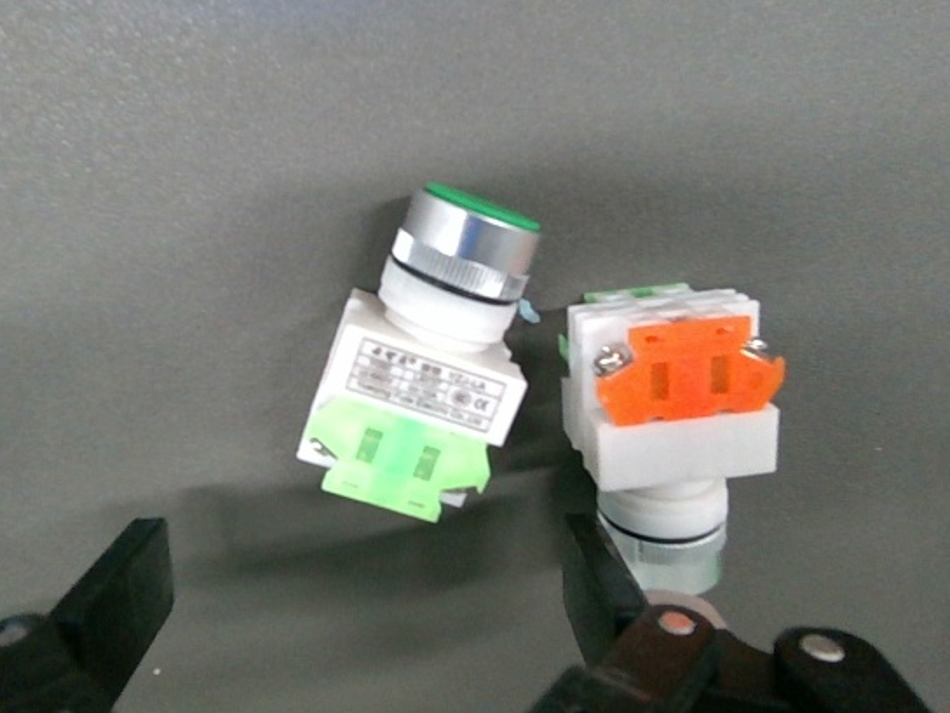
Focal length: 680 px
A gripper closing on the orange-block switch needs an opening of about 1.9 cm.
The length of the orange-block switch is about 3.6 cm.
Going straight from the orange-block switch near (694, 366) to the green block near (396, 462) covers 6.1 cm.
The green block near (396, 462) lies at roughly 13.5 cm from the camera.
